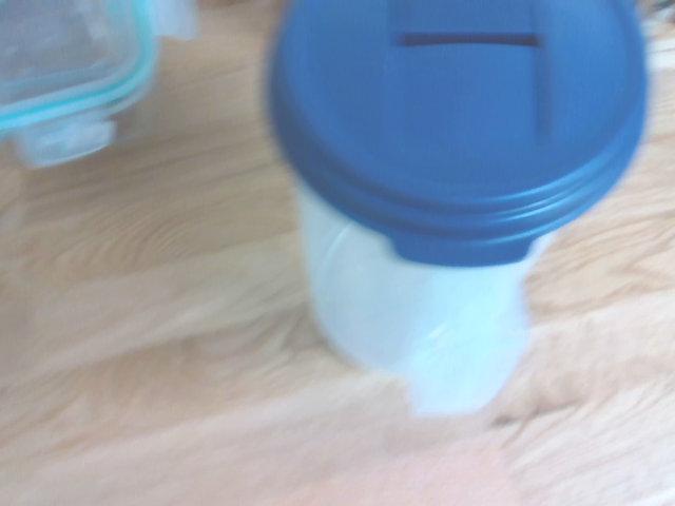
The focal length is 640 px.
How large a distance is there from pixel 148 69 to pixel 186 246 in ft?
0.375

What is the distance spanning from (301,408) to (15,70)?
0.900 ft

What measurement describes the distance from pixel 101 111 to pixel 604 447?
361 millimetres

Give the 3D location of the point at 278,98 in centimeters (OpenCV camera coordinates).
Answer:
(-2.1, -5.1, 22.2)

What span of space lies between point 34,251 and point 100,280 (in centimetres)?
4.9

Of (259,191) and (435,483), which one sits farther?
(259,191)

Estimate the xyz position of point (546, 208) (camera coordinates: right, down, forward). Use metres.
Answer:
(0.065, -0.012, 0.200)

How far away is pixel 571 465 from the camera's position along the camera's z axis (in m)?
0.363

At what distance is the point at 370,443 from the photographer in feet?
1.201

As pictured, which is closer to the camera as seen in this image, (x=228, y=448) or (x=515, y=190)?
(x=515, y=190)

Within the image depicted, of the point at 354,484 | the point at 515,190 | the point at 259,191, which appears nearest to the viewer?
the point at 515,190

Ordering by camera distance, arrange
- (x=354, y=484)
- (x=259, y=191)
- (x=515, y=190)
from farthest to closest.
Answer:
(x=259, y=191), (x=354, y=484), (x=515, y=190)

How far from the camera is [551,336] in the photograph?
0.394 meters

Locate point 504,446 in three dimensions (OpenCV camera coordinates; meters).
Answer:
(0.094, 0.114, 0.367)

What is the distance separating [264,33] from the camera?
493 mm

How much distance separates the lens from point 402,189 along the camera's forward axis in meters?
0.200

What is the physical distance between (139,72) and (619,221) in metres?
0.326

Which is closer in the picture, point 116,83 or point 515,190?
point 515,190

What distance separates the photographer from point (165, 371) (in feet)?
1.255

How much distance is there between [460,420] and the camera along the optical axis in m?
0.372

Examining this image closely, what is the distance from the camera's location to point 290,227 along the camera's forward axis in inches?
16.69

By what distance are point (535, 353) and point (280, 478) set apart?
0.168 metres

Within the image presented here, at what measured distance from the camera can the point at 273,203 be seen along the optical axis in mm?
431
